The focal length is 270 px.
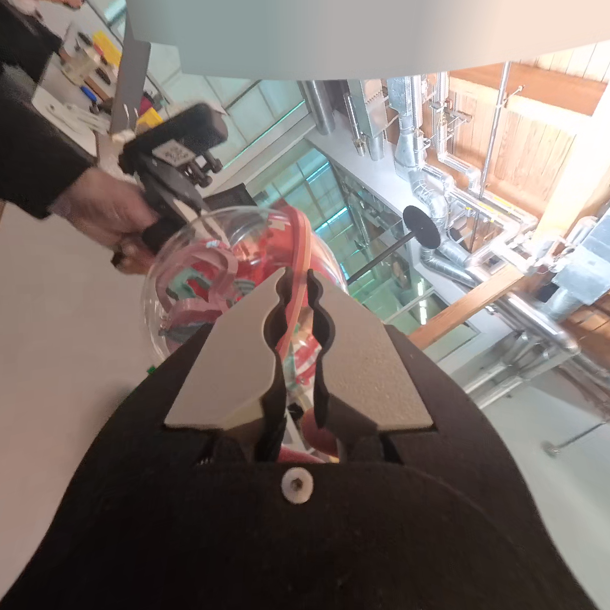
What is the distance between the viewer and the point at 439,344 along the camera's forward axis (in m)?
4.203

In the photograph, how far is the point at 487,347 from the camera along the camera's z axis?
3.799 m

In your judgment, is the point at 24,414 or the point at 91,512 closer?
the point at 91,512

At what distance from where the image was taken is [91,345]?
16.26 inches

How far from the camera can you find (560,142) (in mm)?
2454

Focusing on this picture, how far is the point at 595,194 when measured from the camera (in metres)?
1.972

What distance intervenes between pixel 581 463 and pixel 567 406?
0.660 metres

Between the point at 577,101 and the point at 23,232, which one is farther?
the point at 577,101

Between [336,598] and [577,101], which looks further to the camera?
[577,101]

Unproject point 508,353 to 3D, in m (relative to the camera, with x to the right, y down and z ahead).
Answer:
(2.741, 0.651, 3.744)

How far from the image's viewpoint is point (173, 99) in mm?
4130

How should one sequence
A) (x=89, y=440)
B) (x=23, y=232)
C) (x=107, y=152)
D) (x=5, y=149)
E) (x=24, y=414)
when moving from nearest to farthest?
1. (x=5, y=149)
2. (x=24, y=414)
3. (x=89, y=440)
4. (x=23, y=232)
5. (x=107, y=152)

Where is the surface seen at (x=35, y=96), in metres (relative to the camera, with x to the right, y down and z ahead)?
(-0.770, -0.598, 0.746)

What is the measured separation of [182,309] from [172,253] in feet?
0.120

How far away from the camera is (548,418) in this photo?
147.73 inches

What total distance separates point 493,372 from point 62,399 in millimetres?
4819

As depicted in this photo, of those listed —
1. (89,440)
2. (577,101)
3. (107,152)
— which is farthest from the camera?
(577,101)

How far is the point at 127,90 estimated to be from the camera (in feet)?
2.580

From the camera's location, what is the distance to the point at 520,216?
111.39 inches

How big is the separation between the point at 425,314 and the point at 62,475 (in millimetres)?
4971

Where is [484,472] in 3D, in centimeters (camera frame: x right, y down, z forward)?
(3.6, 3.4, 5.7)

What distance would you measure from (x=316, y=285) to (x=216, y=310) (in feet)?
0.232

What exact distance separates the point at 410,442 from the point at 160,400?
0.060 m
